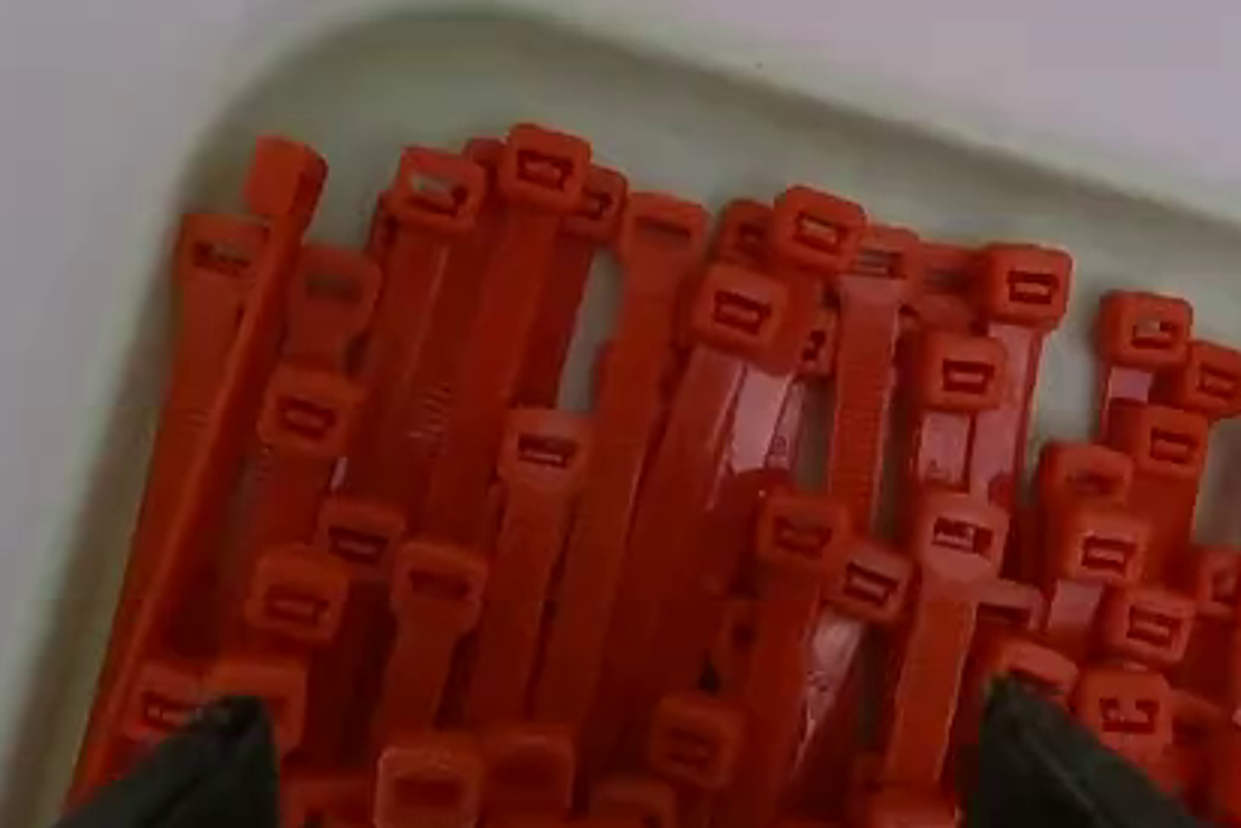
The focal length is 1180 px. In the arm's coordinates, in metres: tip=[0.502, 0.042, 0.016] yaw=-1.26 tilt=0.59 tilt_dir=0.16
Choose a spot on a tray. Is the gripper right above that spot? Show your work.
Tray: at (504, 61)
Going straight down, the gripper lands at: (598, 687)
Error right in the picture ≈ -0.011 m
Error up in the picture ≈ 0.067 m
Picture right, in the arm's axes = (cos(yaw), sin(yaw)) = (cos(-1.26), sin(-1.26)) = (0.306, -0.952)
Picture up, in the arm's axes = (-sin(yaw), cos(yaw)) = (0.952, 0.306)
Move = error right × picture right + error up × picture up = -0.011 × (0.306, -0.952) + 0.067 × (0.952, 0.306) = (0.060, 0.031) m
Goal = tip + move = (0.502, 0.042) + (0.060, 0.031) = (0.562, 0.073) m
Distance to move = √(0.060² + 0.031²) = 0.068 m
Lined up (within 0.02 m)? 0.068 ≥ 0.02, so no
